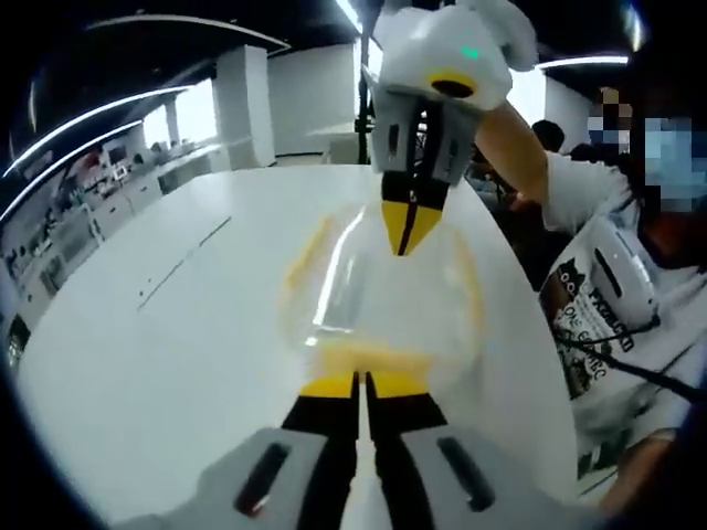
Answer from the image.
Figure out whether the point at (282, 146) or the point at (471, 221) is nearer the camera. the point at (471, 221)
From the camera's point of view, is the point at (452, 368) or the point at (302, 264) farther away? the point at (302, 264)
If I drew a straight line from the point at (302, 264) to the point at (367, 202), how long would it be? 0.231 m
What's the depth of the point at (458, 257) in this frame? 0.320 m
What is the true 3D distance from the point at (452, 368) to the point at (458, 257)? 0.181 m
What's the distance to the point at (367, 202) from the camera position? 0.479 m
